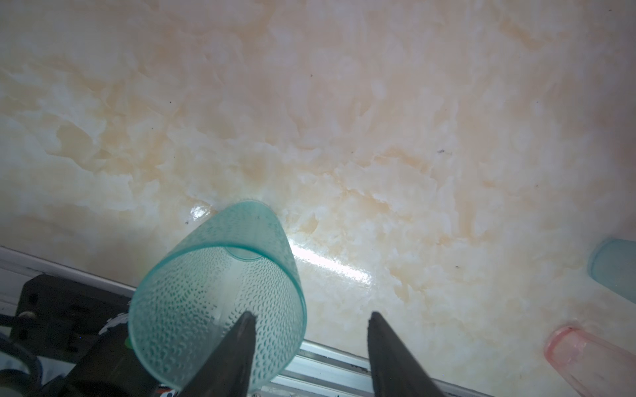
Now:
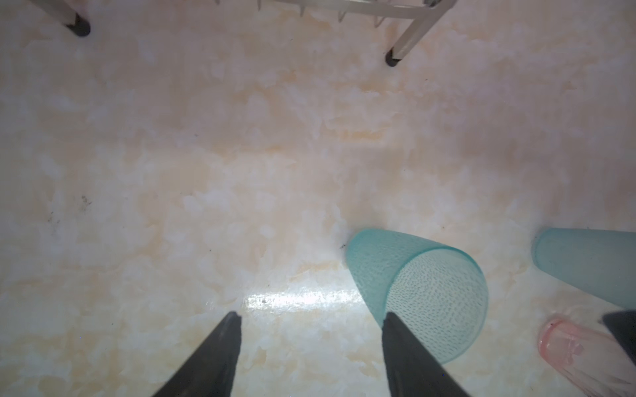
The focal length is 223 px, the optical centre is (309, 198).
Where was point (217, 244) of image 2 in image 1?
[322, 71]
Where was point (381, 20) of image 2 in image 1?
out of view
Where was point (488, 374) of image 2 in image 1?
[495, 347]
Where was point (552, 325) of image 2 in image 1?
[569, 328]
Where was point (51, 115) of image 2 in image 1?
out of view
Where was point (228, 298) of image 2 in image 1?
[306, 143]
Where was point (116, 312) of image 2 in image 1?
[180, 89]
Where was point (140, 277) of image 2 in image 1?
[223, 62]
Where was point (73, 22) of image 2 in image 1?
out of view
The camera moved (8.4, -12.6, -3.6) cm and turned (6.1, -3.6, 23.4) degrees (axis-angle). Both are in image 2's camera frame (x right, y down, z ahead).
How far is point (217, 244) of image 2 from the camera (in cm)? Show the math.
Match in image 1: (322, 71)
Lens distortion: small, but non-square pixels can throw off triangulation
Depth by eye ~ 23.7 cm
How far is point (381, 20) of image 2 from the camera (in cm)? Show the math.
Match in image 1: out of view, so can't triangulate
Depth by eye ~ 24.5 cm
